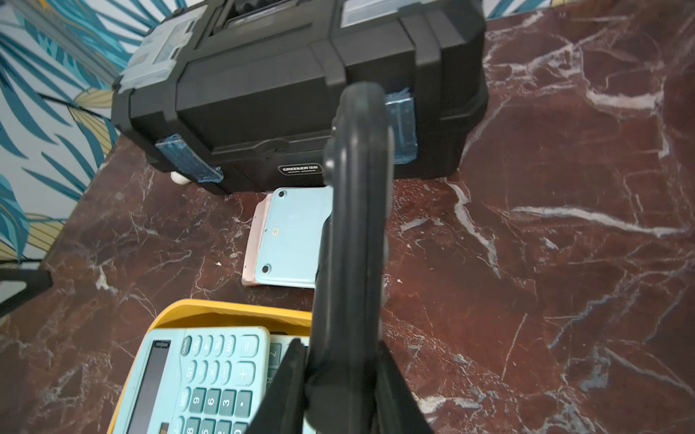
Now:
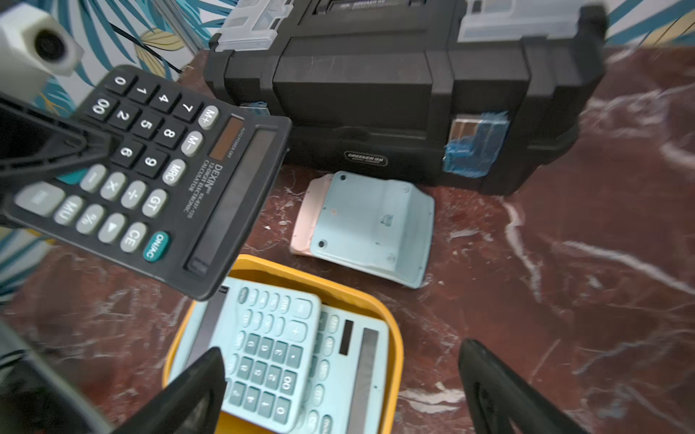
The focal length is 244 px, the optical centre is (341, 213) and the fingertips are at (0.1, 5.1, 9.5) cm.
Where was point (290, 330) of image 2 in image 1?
[237, 373]
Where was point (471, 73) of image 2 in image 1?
[358, 56]
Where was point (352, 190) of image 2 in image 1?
[292, 204]
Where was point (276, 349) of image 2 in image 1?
[223, 400]
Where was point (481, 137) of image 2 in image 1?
[393, 120]
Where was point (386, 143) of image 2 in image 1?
[309, 148]
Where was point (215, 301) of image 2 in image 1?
[156, 359]
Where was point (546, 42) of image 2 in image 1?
[420, 8]
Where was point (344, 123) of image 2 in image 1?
[262, 138]
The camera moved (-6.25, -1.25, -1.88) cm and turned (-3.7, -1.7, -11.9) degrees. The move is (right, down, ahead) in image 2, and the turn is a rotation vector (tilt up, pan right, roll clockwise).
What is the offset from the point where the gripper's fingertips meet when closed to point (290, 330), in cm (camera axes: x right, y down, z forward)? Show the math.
Match in image 1: (237, 373)
Lens distortion: small
Without the rotation = (237, 373) rotated by (3.7, 1.7, 11.9) degrees = (221, 327)
Disparity in x = 221 - 290 = -69 px
Pixels from centre = 221 - 341 = -120 px
Depth = (focal length · move right - pixels from centre · move ahead) / disparity = (244 · (-6.25) - (-120) · (-1.88)) / (-69) = (-1525 - 225.6) / (-69) = -1750.6 / (-69) = 25.4 cm
Right of the camera ≈ -5.3 cm
Down from the camera ≈ 11.3 cm
Offset = (right, down, depth) - fingertips = (-5.3, 11.3, 25.4) - (0.1, 5.1, 9.5) = (-5.4, 6.2, 15.9) cm
If I closed now, would that point be between the fingertips? no
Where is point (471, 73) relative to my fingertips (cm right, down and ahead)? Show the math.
Match in image 1: (358, 56)
Lens distortion: small
Without the rotation = (358, 56) rotated by (3.7, 1.7, 11.9) degrees = (401, 40)
Disparity in x = 401 - 471 = -70 px
Pixels from centre = 401 - 341 = 60 px
Depth = (focal length · move right - pixels from centre · move ahead) / disparity = (244 · (-6.25) - 60 · (-1.88)) / (-70) = (-1525 - (-112.8)) / (-70) = -1412.2 / (-70) = 20.2 cm
Right of the camera ≈ 10.8 cm
Down from the camera ≈ -10.9 cm
Offset = (right, down, depth) - fingertips = (10.8, -10.9, 20.2) - (0.1, 5.1, 9.5) = (10.7, -16.0, 10.7) cm
If I closed now, would that point be between the fingertips? no
